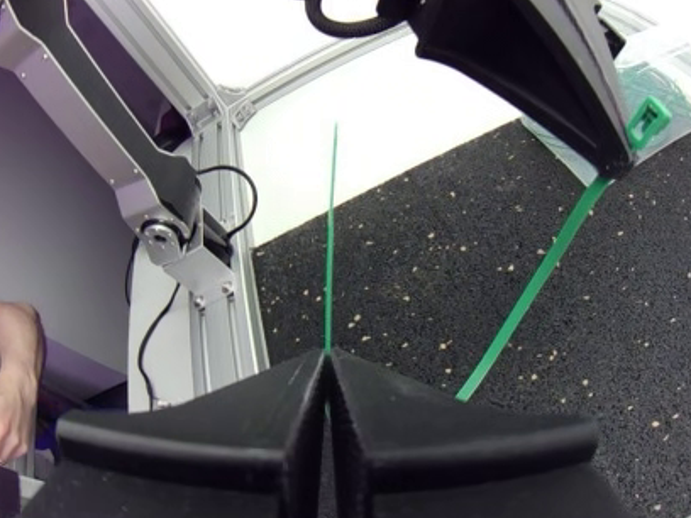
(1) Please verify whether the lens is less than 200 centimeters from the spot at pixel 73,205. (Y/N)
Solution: Y
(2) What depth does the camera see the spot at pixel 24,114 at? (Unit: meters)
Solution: 0.930 meters
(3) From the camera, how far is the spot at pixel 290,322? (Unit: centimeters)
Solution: 37.8 centimeters
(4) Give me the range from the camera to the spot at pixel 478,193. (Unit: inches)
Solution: 14.5 inches
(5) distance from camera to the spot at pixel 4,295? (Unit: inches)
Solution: 34.3 inches
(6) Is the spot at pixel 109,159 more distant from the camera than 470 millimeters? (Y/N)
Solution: N
